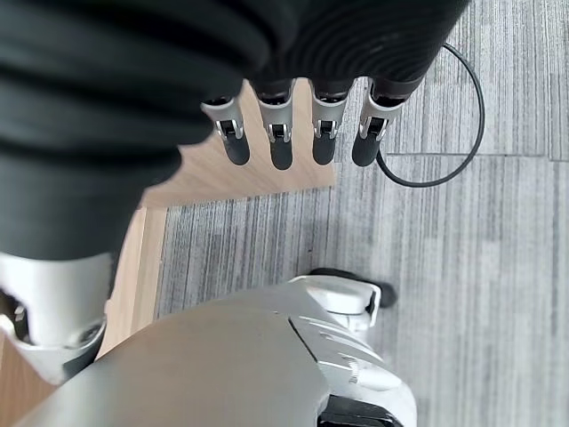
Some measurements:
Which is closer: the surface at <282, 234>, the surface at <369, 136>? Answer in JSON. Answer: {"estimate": "surface at <369, 136>"}
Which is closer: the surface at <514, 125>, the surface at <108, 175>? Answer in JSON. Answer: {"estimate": "surface at <108, 175>"}
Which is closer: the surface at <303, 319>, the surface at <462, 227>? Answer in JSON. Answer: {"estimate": "surface at <303, 319>"}
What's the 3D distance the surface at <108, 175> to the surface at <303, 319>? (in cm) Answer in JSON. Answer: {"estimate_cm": 15.9}
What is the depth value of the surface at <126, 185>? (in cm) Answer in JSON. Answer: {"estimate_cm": 6.2}
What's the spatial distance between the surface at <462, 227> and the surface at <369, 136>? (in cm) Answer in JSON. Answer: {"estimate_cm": 52.3}
